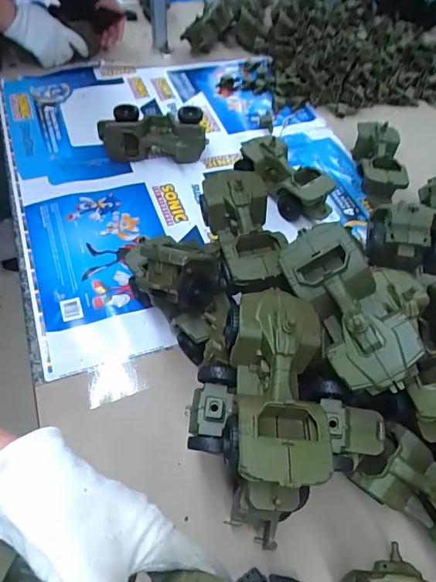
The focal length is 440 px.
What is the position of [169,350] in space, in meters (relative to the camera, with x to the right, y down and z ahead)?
(-0.065, 0.081, 0.589)

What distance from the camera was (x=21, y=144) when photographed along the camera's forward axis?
79.9cm

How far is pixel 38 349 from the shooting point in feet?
1.872

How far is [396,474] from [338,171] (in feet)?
1.880

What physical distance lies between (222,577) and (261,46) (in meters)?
1.122

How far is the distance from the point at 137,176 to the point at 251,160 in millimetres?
204

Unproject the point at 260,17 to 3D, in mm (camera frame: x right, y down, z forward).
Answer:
(109, -704, 1125)

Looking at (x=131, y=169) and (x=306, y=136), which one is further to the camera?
(x=306, y=136)

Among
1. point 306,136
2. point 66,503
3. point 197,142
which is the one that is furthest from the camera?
point 306,136

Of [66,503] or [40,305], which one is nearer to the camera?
[66,503]

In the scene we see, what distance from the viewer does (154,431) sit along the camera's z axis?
52.4cm

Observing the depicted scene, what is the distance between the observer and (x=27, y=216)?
70.6 centimetres

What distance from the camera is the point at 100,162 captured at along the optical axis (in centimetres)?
79.2

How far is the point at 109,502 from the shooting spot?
25.1cm

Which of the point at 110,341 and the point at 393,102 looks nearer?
the point at 110,341

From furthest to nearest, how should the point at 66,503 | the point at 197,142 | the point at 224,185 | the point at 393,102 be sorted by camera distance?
the point at 393,102 → the point at 197,142 → the point at 224,185 → the point at 66,503

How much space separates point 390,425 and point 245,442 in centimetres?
20.1

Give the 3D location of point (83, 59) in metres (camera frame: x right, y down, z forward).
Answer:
(-0.295, -0.507, 0.958)

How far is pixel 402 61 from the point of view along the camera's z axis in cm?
100.0

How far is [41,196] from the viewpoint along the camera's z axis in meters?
0.733

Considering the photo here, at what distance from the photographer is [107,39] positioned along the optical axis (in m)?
1.001

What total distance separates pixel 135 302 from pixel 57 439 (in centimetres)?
36.4

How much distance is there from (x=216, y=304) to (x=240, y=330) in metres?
0.145
